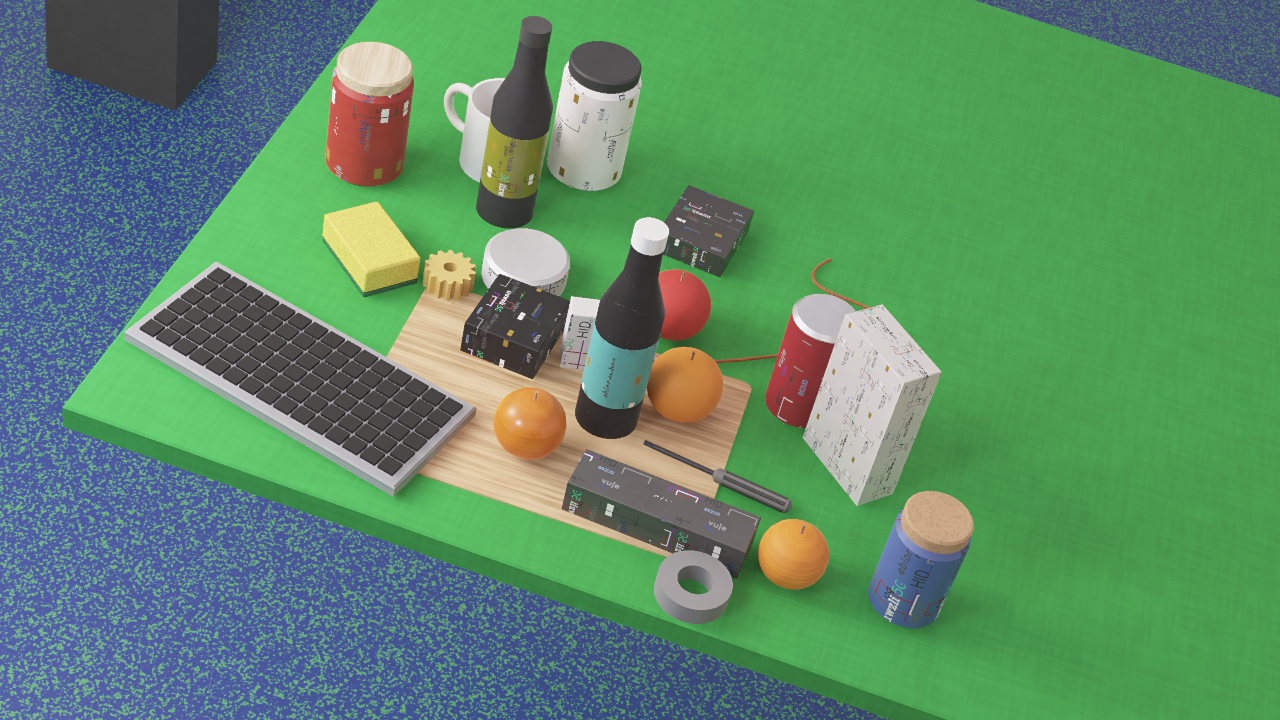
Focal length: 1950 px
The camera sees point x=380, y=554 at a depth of 2.70 m.
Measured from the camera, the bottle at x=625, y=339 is 1.72 m away.
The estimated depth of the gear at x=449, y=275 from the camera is 1.90 m.
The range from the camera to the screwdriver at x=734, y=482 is 1.78 m.
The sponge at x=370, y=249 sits 1.89 m from the camera.
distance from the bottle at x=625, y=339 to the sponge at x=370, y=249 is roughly 0.31 m
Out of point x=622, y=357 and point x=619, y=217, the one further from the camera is point x=619, y=217.
